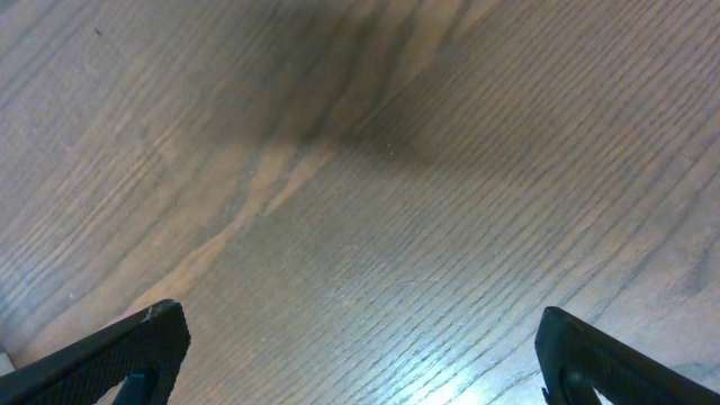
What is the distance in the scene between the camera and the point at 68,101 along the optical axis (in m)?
0.255

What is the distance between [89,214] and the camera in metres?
0.251

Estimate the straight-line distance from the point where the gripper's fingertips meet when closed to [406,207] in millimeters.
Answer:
123

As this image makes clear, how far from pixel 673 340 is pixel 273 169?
0.772 ft

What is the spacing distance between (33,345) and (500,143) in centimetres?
34.4

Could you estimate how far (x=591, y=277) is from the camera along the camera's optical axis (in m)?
0.192

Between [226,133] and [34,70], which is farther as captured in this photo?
[34,70]

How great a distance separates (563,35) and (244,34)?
0.186 metres

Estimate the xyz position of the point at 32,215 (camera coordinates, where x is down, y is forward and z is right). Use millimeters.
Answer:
(10, 260, -234)

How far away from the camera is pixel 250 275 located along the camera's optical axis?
0.229m

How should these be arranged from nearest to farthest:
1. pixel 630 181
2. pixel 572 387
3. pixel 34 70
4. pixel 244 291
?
pixel 572 387 → pixel 630 181 → pixel 244 291 → pixel 34 70

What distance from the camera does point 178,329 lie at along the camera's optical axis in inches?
3.68

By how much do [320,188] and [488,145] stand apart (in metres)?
0.100

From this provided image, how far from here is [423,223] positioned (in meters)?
0.209

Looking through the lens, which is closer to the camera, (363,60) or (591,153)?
(591,153)

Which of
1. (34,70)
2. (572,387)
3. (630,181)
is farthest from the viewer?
(34,70)

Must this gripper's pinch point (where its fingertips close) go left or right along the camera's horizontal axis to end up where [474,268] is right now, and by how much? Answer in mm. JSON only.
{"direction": "right", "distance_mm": 66}

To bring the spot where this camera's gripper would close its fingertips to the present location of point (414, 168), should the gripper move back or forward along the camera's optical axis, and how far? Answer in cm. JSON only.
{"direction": "forward", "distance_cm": 11.5}

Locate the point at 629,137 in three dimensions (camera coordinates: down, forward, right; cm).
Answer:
(-3.3, 18.9, 14.3)

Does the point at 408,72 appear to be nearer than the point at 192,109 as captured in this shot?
Yes

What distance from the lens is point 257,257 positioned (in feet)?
0.747

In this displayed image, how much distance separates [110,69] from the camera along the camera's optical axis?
24.9 centimetres

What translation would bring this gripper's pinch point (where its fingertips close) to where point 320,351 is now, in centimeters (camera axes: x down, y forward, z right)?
(5.6, 12.5, -2.2)

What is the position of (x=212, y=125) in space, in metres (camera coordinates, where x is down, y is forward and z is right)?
(-0.049, 0.234, -0.093)

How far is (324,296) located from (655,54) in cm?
22.1

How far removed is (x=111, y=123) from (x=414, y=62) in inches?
8.13

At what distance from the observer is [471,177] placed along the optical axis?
204mm
